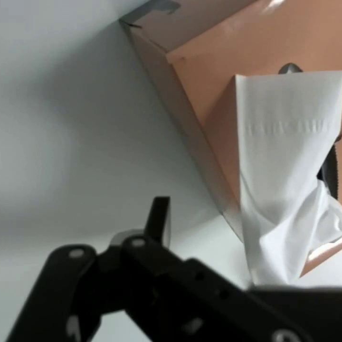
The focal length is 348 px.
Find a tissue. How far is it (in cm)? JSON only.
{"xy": [289, 142], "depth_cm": 17.7}
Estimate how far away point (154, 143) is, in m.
0.320
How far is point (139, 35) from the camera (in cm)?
21.0
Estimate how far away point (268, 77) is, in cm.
18.0
